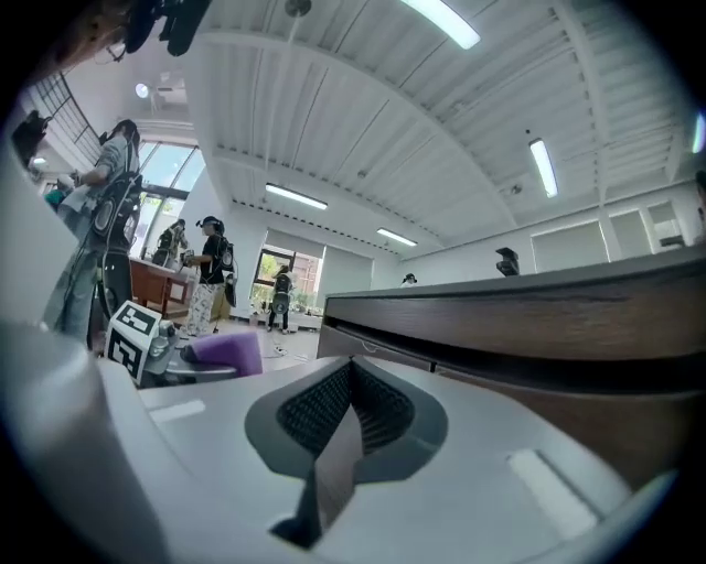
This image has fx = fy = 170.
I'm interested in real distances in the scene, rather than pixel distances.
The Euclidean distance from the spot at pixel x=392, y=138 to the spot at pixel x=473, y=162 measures 3.7 feet.
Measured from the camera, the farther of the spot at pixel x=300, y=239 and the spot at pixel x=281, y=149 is the spot at pixel x=300, y=239.
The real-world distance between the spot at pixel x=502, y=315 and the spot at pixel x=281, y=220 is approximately 16.0 feet.
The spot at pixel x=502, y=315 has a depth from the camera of 0.4 feet.
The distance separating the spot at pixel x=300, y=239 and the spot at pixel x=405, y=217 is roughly 9.4 feet.
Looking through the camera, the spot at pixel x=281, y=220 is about 14.0 feet away.
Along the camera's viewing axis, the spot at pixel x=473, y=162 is 5.6 feet out.
